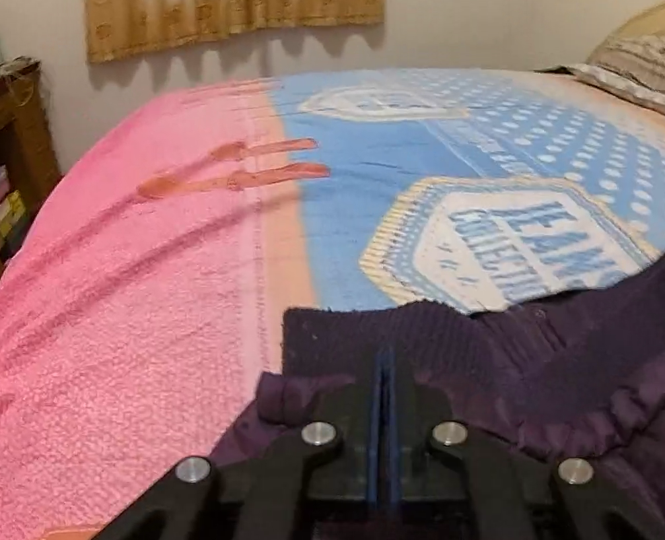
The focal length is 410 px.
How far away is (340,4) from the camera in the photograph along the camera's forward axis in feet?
5.34

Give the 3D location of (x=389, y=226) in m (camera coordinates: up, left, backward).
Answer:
(0.048, -0.062, -0.434)

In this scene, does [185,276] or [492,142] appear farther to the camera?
[492,142]

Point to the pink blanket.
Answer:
(100, 298)

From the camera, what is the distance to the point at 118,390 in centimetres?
26.9

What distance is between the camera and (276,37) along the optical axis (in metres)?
1.74

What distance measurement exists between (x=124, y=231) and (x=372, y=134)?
1.442ft

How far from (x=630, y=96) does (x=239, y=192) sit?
4.191 feet

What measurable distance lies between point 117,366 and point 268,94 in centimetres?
83.1

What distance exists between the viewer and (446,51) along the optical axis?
190.0cm

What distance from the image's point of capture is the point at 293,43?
1772 millimetres

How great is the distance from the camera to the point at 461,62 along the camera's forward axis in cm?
194.2

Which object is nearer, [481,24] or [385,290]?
[385,290]

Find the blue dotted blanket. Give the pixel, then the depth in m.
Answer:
[529,146], 0.627 m

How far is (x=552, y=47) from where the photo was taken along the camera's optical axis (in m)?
1.73

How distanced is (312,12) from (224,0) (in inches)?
16.89

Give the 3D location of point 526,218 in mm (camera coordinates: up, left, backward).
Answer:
(61, -231, -437)

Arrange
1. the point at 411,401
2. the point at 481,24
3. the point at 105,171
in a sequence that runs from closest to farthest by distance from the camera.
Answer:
the point at 411,401
the point at 105,171
the point at 481,24

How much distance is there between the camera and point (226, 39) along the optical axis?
1698 mm
